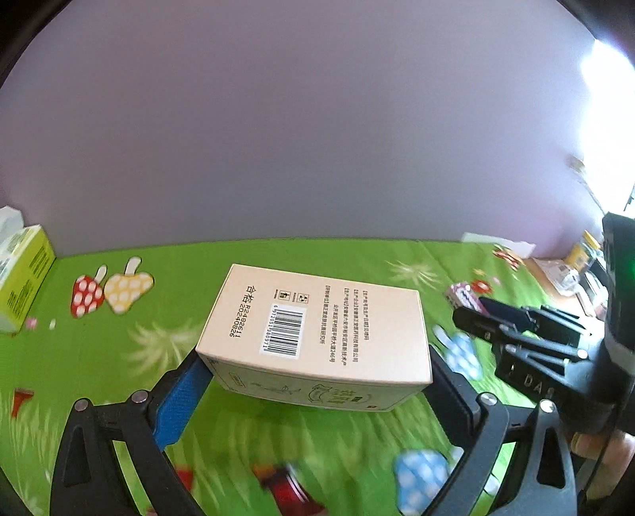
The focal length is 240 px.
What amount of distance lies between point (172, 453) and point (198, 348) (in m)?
0.095

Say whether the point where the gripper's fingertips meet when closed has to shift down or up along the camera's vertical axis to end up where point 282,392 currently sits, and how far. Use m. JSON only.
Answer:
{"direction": "down", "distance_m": 0.018}

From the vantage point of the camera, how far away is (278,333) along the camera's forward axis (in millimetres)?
93

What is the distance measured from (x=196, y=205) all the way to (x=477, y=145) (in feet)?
1.099

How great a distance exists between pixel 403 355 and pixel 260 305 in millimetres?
63

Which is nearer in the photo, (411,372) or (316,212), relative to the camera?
(411,372)

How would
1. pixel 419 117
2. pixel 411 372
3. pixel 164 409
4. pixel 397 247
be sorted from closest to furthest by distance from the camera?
pixel 164 409, pixel 411 372, pixel 419 117, pixel 397 247

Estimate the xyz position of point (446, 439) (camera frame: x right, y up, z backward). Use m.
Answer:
(0.096, -0.119, -0.128)

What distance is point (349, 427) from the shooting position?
136 millimetres

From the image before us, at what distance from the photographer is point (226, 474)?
10.3 centimetres

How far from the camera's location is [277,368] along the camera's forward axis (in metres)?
0.084

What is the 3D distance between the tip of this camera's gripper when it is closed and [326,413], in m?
0.058

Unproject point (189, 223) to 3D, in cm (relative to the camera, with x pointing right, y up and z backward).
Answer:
(-13.3, 5.5, -23.5)

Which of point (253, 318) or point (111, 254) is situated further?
point (111, 254)

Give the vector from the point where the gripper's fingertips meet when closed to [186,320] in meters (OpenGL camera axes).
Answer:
(-0.104, -0.003, -0.049)

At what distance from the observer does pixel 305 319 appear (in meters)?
0.098

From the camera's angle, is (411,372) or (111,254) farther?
(111,254)

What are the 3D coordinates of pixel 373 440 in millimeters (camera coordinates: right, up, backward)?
(39, -108, -130)

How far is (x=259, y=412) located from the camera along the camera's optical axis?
138mm

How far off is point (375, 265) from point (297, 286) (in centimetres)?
16.5

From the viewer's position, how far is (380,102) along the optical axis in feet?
0.601

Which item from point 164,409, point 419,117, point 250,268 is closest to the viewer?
point 164,409

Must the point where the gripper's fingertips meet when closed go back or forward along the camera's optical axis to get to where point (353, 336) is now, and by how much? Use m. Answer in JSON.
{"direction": "back", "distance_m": 0.036}

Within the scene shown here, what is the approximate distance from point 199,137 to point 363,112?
15.2 cm

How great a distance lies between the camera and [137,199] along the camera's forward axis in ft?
0.657

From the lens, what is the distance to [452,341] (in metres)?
0.194

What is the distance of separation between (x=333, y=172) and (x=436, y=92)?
147 mm
